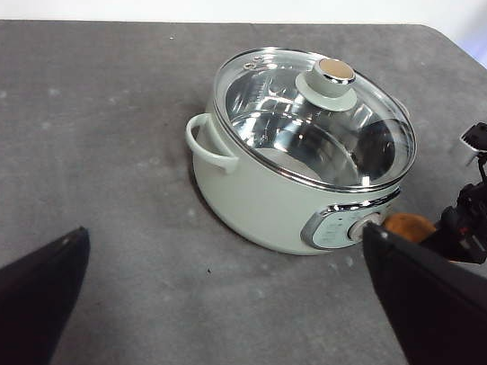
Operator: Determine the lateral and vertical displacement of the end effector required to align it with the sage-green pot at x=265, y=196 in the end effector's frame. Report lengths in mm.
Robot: right: 38 mm, then down: 106 mm
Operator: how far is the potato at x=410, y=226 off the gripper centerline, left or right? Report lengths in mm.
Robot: right: 223 mm
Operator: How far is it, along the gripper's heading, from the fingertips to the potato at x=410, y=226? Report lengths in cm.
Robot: 32.3 cm
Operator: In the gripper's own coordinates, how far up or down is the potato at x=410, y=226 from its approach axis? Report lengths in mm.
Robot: down: 183 mm
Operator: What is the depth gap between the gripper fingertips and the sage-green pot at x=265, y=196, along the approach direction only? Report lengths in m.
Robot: 0.248 m
